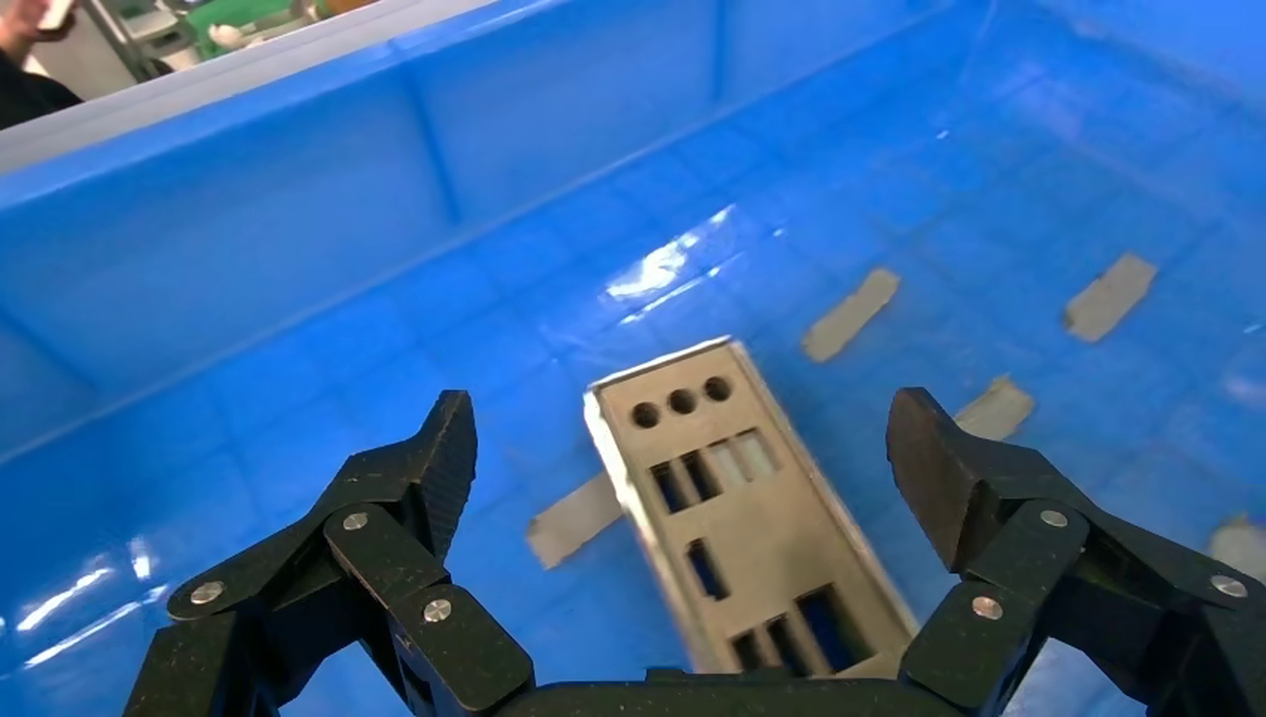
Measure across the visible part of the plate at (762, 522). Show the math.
True span ≈ 4.6 cm
Opposite edges: (654, 569), (831, 489)
Span in pixels = √((831 − 654)² + (569 − 489)²) = 194 px
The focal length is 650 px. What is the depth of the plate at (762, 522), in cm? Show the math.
Distance = focal length × true span ÷ span in pixels = 650 × 4.6 ÷ 194 = 15.4 cm
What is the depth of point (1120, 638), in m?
0.096
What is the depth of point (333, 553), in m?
0.103
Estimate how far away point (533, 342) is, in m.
0.197
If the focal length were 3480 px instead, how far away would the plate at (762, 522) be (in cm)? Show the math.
Distance = focal length × true span ÷ span in pixels = 3480 × 4.6 ÷ 194 = 82.5 cm
